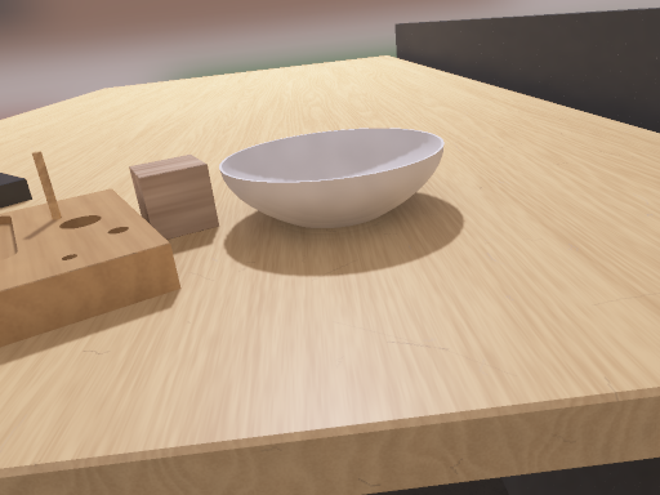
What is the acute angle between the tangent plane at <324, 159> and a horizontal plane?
49 degrees
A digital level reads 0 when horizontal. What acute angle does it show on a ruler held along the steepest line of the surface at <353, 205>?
49 degrees
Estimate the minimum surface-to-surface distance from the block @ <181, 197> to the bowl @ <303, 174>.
0.3 inches
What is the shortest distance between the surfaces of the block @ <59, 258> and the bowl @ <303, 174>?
2.1 inches
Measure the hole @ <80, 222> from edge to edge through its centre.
0.9 inches
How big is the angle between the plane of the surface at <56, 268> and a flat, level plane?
2 degrees
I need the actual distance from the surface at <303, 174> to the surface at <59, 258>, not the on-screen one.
7.9 inches
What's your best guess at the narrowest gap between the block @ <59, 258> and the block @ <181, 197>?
0.3 inches
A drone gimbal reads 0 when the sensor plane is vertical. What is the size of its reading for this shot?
22 degrees
